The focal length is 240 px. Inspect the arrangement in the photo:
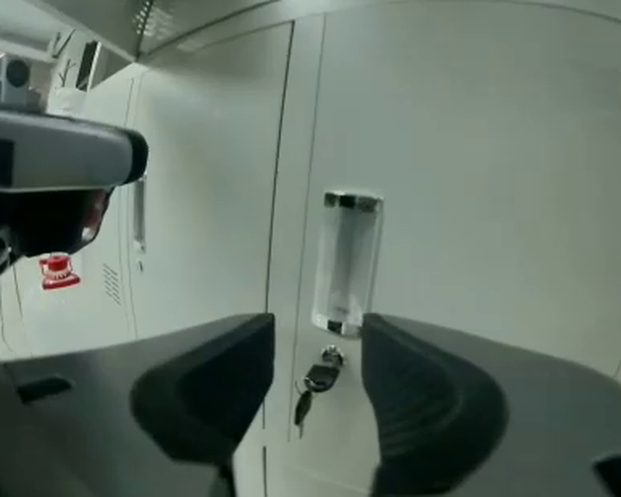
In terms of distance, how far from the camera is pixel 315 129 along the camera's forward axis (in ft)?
0.533

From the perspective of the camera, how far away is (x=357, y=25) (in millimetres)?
129

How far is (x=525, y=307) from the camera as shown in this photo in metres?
0.126

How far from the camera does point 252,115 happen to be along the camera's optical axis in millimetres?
184

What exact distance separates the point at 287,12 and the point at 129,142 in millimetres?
180

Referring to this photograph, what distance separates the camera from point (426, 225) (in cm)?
14.5

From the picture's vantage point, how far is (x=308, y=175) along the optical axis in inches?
6.82

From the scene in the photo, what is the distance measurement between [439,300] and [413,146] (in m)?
0.102

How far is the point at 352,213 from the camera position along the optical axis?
164mm

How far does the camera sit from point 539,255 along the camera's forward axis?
0.117 meters

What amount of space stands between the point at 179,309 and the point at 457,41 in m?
0.372

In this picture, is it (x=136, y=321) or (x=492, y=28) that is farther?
(x=136, y=321)

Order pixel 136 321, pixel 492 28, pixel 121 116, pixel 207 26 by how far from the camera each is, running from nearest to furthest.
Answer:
pixel 492 28
pixel 207 26
pixel 121 116
pixel 136 321

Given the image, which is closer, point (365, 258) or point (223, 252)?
point (365, 258)

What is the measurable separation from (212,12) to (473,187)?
30.9cm

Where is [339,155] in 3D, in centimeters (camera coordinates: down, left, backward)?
(-6.4, -2.0, -15.9)

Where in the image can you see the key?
(312,384)

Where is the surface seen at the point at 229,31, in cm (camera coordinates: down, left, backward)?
(-21.0, 8.4, -17.5)
